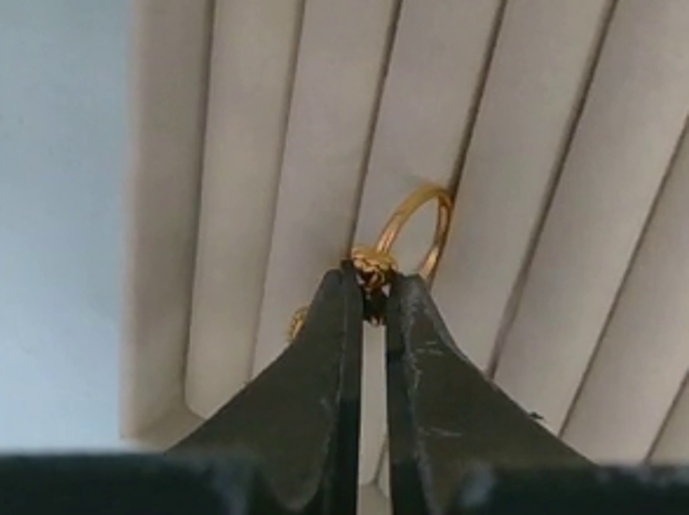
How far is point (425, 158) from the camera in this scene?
0.147 m

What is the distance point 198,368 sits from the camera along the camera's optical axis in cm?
19.5

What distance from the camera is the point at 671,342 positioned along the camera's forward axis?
14.4 centimetres

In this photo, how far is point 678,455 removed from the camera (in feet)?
0.508

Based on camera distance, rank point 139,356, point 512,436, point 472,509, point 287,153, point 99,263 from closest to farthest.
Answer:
point 472,509, point 512,436, point 287,153, point 139,356, point 99,263

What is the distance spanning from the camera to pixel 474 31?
132mm

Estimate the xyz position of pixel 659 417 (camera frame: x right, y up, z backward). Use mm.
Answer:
(53, -27, -153)

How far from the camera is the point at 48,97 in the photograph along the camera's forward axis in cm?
19.6

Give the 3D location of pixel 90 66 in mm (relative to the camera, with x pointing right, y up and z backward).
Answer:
(-52, 39, -186)

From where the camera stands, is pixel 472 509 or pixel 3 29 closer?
pixel 472 509

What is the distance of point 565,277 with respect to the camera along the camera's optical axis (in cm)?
14.7

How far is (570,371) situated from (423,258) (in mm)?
31

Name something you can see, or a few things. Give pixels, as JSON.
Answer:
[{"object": "small gold ring", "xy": [408, 228]}]

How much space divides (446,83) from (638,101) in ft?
0.095

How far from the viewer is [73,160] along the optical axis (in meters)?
0.202

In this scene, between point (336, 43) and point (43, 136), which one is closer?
point (336, 43)

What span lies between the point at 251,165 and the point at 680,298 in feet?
0.248
